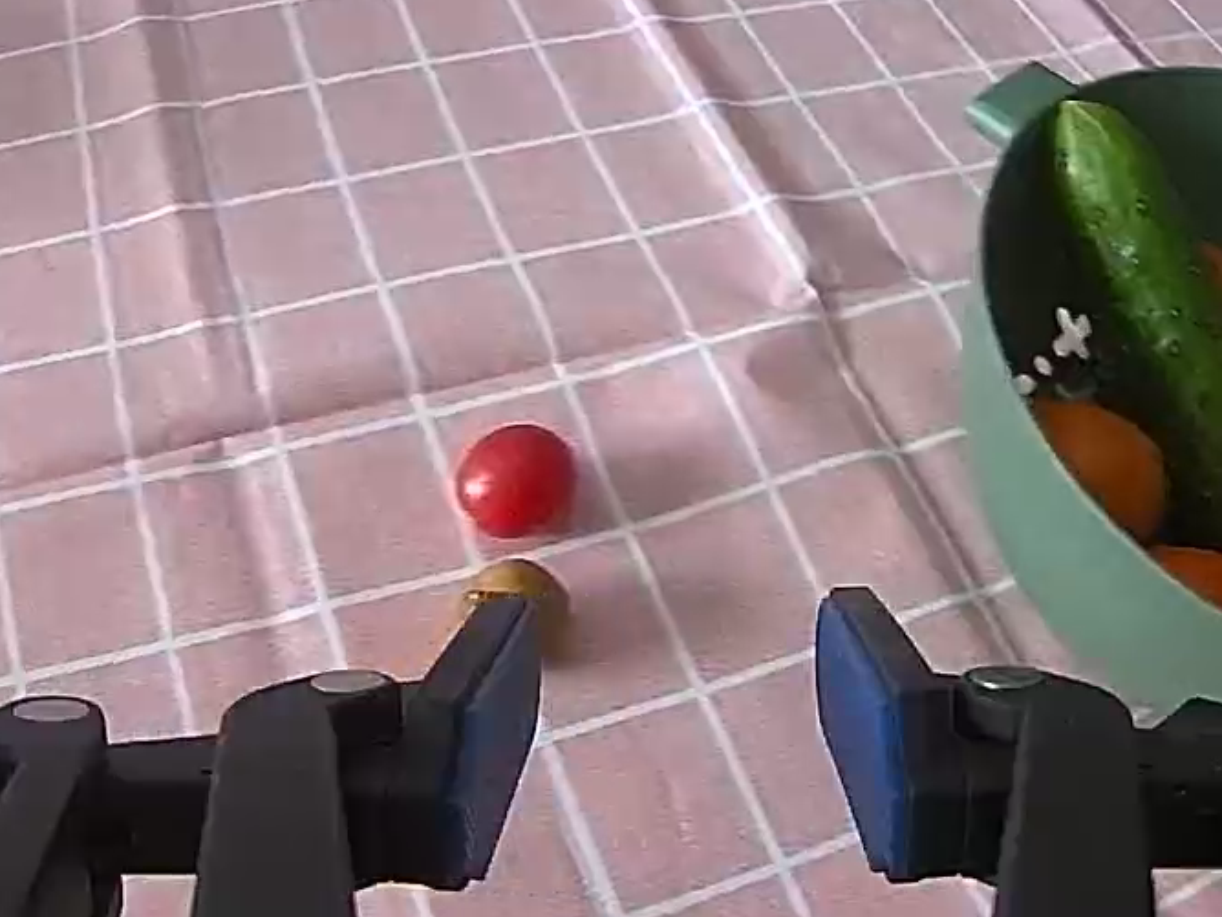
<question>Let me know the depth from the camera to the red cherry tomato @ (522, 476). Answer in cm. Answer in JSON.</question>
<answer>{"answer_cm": 32.7}</answer>
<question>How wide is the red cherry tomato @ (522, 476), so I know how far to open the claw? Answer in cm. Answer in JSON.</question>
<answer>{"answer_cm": 3.0}</answer>
